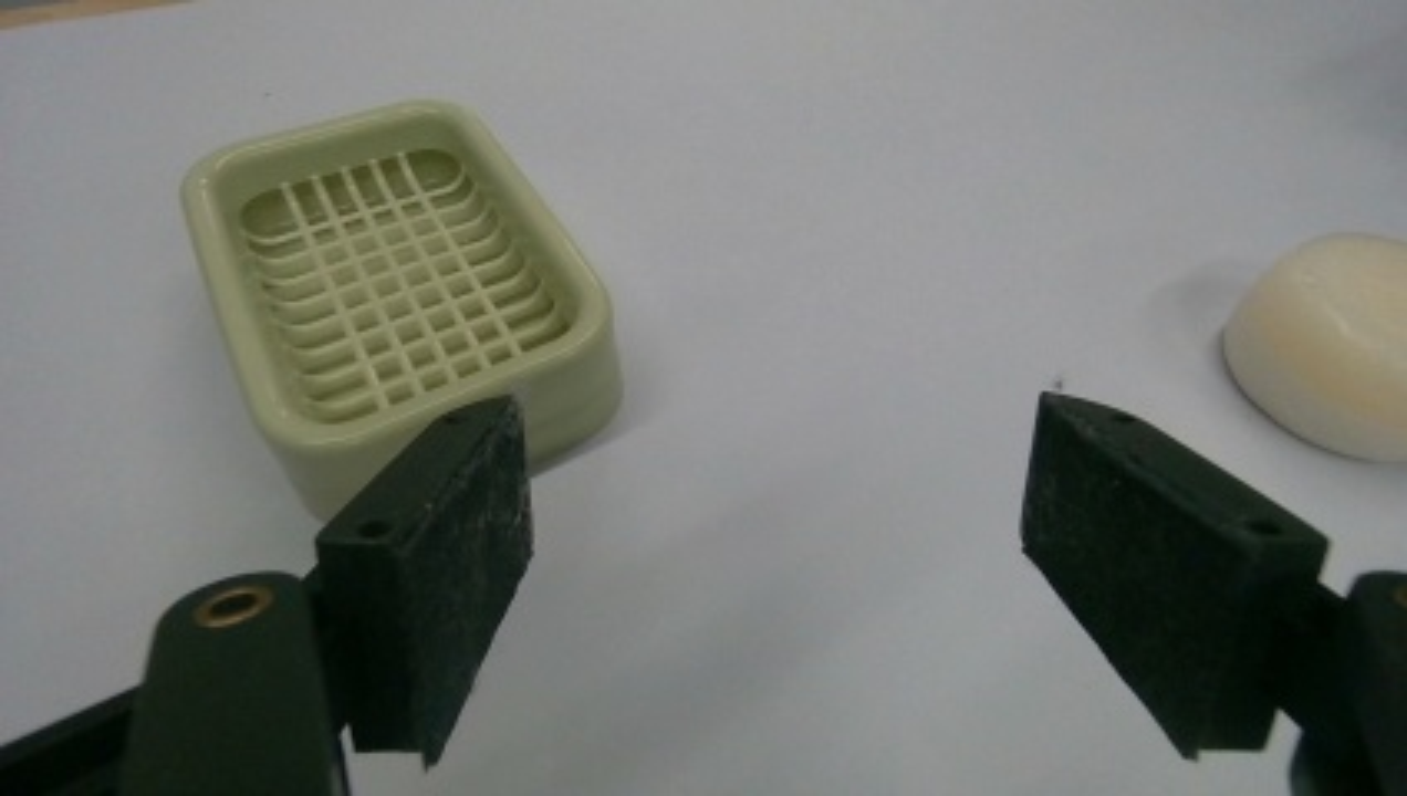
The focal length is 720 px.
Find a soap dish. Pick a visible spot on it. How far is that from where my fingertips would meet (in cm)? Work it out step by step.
Where the fingertips would meet: at (765, 446), depth ≈ 11.4 cm
Soap dish: at (399, 306), depth ≈ 20.0 cm
Forward = object depth - fingertip depth = 20.0 - 11.4 = 8.6 cm
Right of the fingertips ≈ -9.4 cm
Down from the fingertips ≈ -3.3 cm
Total distance = sqrt(forward^2 + right^2 + down^2) = sqrt(8.6^2 + (-9.4)^2 + (-3.3)^2) = 13.2 cm
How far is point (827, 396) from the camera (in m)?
0.206
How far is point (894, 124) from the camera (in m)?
0.296
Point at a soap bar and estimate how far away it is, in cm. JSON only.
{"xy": [1338, 339], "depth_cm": 18.9}
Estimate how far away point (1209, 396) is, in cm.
21.5
